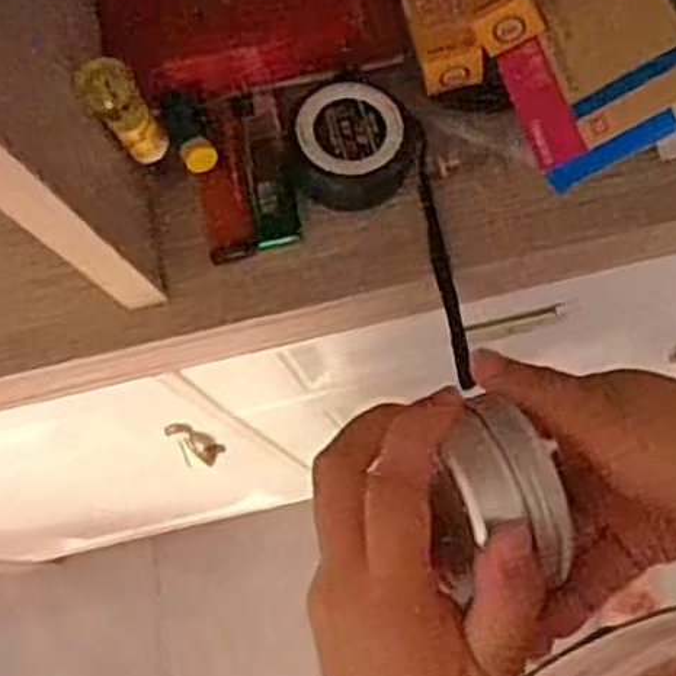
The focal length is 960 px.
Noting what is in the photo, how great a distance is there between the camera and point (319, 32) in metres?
0.49

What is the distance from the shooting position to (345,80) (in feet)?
1.54

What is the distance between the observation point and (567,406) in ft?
1.01

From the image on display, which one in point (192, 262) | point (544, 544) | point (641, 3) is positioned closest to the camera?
point (544, 544)

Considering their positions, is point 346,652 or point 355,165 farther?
point 355,165

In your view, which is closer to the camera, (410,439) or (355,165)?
(410,439)

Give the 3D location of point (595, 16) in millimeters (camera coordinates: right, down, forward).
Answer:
(121, -152, 432)

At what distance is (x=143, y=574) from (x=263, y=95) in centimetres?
96.1

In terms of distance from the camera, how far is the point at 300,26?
1.622 feet

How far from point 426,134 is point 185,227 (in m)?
0.13

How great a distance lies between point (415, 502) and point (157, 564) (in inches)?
42.72

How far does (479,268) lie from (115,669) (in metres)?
1.01

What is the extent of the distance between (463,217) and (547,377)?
0.543 feet

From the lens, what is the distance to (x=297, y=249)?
1.541 ft

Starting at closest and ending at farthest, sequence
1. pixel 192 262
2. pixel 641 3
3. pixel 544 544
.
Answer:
pixel 544 544 → pixel 641 3 → pixel 192 262

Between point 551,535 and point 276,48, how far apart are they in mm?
307

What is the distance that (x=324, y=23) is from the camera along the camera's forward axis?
1.623ft

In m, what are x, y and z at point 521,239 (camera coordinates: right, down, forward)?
(0.091, -0.049, 0.466)

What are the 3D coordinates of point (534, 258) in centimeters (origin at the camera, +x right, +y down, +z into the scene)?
(9.8, -4.0, 46.9)

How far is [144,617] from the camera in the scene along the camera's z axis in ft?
4.30

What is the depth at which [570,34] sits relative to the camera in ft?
1.44

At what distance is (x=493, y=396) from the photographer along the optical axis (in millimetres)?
307
